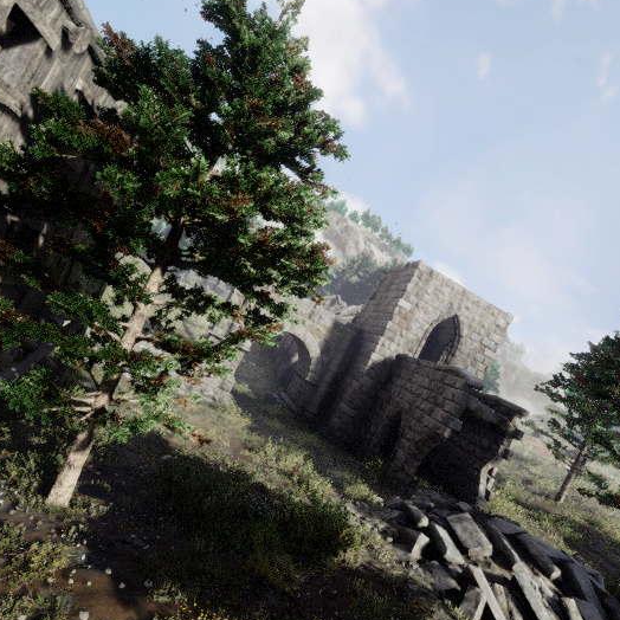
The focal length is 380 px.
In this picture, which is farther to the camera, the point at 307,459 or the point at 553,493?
the point at 553,493

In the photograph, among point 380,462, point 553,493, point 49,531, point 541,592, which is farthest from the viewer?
point 553,493

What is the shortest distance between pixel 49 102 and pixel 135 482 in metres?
7.77

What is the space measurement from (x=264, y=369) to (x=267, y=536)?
75.9 feet

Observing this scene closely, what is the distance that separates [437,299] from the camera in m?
19.0

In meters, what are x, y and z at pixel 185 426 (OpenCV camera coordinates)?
(-2.31, 2.17, 6.90)

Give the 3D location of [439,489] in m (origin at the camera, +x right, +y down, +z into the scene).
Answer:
(4.99, 6.93, 14.39)

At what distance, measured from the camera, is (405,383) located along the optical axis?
53.9 ft

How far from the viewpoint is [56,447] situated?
8.87m

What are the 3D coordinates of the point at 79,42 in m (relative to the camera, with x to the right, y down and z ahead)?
(-4.02, -4.66, 6.74)

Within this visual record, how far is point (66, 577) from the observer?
16.6ft

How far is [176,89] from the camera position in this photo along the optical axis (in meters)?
6.23

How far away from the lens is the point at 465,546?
918cm

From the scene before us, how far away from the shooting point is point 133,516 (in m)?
7.16

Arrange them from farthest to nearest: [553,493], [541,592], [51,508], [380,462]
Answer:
[553,493]
[380,462]
[541,592]
[51,508]

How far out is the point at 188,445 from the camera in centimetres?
1207

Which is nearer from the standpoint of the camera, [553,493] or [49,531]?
[49,531]

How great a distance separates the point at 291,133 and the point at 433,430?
10815 mm

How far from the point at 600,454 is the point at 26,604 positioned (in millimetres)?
22249

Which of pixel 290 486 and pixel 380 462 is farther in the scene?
pixel 380 462

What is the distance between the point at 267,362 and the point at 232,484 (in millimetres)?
23251

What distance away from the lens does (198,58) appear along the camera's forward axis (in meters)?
7.02

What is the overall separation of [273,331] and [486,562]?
7.81 m
